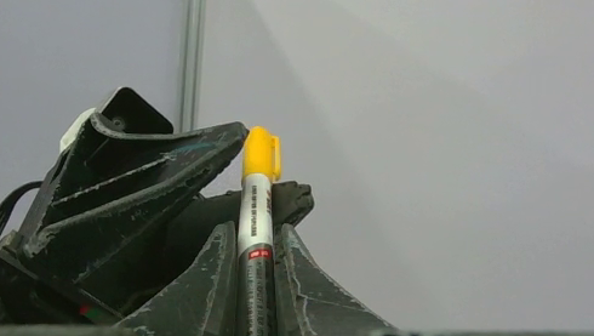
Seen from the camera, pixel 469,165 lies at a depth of 28.4in.
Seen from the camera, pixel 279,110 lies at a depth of 34.4in.
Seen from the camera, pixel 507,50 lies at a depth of 27.3in.
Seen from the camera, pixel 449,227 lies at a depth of 29.1in.
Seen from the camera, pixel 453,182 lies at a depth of 28.9in.
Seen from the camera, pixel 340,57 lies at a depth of 32.0in.
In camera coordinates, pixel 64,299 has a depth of 7.2in.
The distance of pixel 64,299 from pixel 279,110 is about 27.9in.
